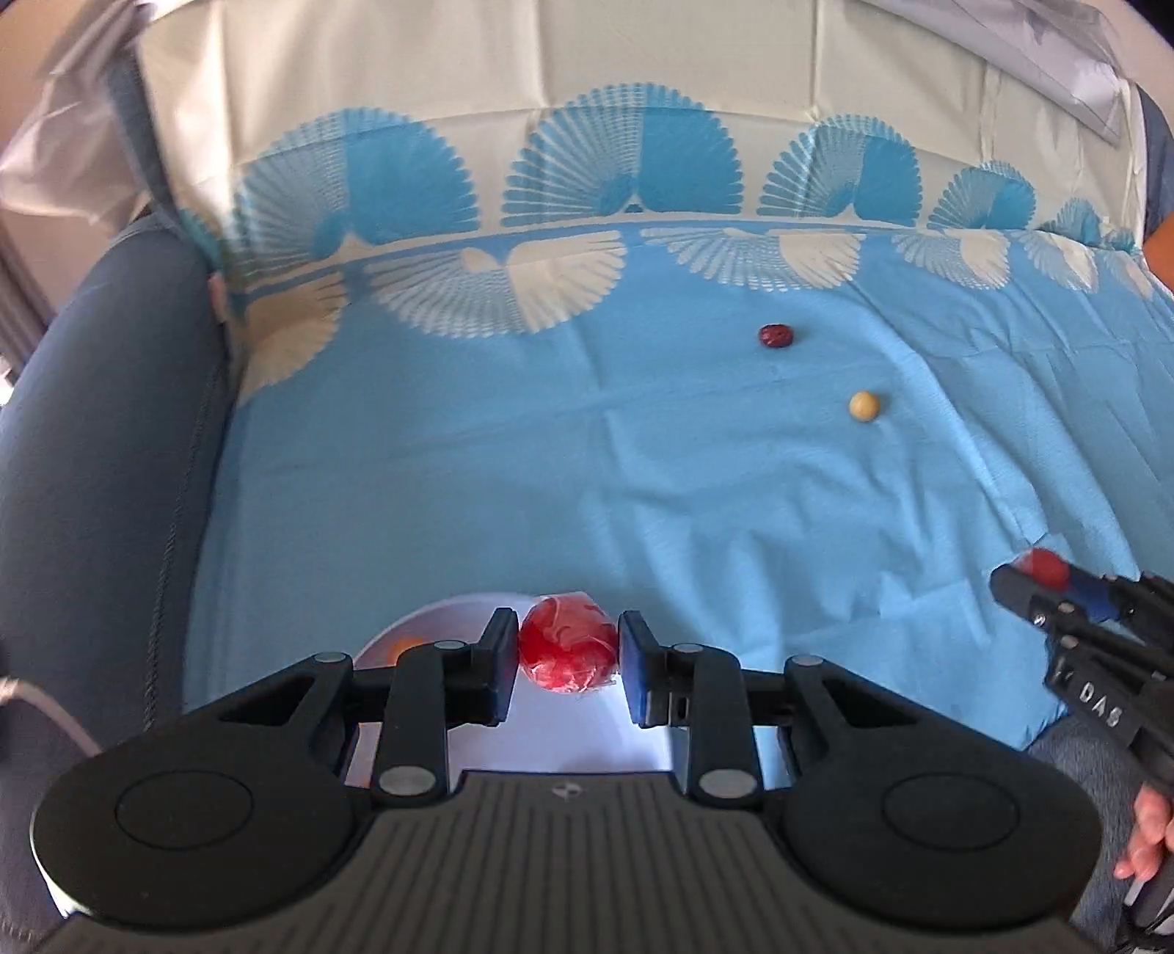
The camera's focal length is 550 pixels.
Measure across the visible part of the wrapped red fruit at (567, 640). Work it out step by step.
Physical span: about 2.7 cm
Edges: (565, 593), (571, 693)
Span in the image = sqrt((571 - 565)^2 + (693 - 593)^2) = 100 px
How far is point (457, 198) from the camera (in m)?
0.488
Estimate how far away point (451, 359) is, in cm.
46.5
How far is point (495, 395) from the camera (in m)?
0.439
